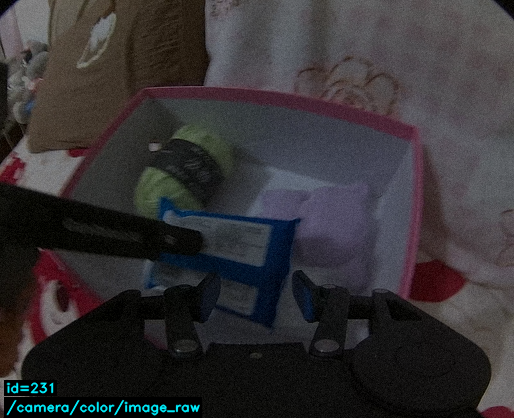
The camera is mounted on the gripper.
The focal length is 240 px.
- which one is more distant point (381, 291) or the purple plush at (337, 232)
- The purple plush at (337, 232)
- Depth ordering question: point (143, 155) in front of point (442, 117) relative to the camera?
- No
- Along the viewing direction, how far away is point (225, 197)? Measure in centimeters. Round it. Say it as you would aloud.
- Twenty-six centimetres
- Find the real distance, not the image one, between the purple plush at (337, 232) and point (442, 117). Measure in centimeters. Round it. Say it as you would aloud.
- Fourteen centimetres
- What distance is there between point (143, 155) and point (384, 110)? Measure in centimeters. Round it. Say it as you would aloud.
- Twenty-six centimetres
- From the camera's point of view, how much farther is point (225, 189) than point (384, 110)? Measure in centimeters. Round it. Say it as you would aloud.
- Ten centimetres
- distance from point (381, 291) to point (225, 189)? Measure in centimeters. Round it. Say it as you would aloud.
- Twenty-one centimetres
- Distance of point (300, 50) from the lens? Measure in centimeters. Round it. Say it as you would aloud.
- Seventeen centimetres
